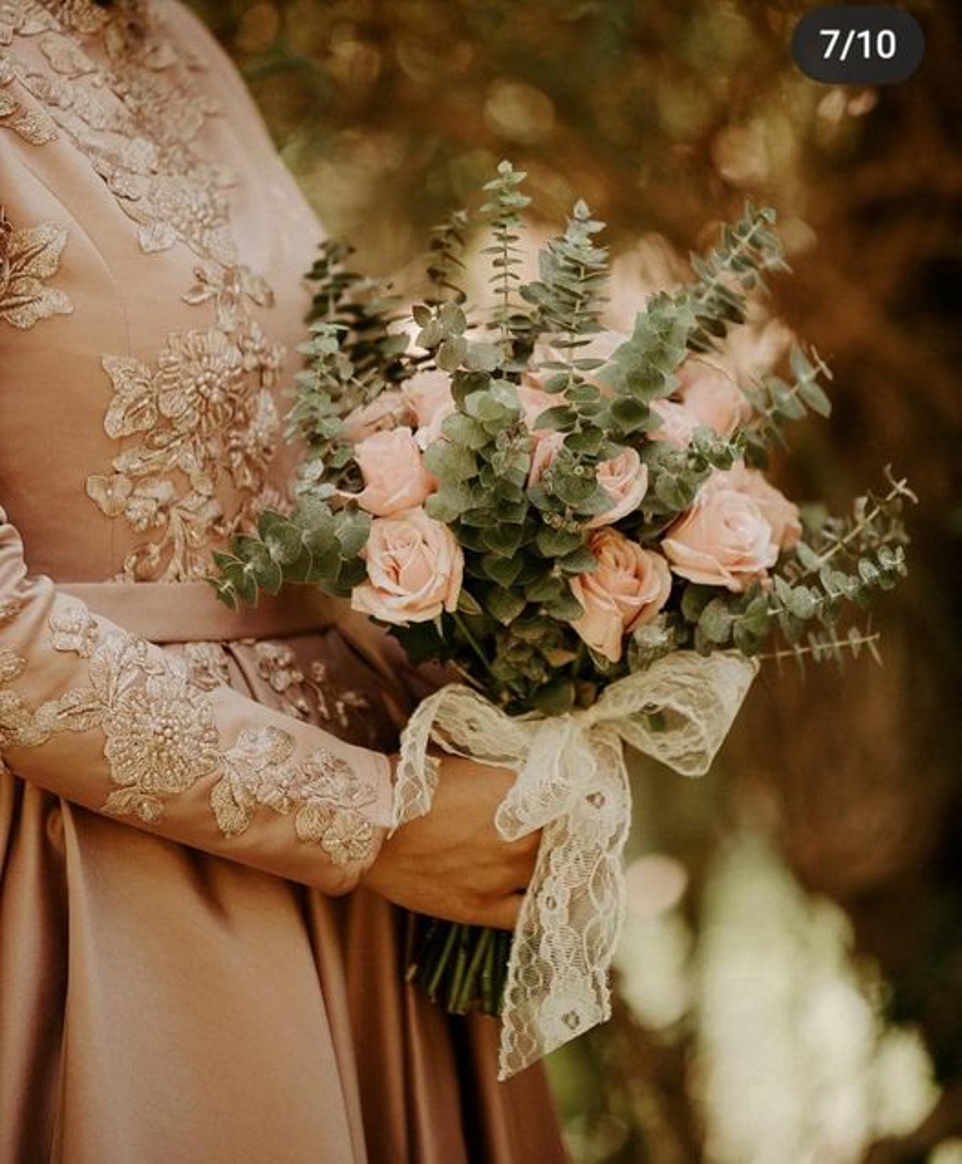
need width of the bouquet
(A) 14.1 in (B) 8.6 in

A

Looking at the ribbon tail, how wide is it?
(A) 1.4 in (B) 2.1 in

B

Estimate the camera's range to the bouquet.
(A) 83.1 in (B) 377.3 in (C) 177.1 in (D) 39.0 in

D

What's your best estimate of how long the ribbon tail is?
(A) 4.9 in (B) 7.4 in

B

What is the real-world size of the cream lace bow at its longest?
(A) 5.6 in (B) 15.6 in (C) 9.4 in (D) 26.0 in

C

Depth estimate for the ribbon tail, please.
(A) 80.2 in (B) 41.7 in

B

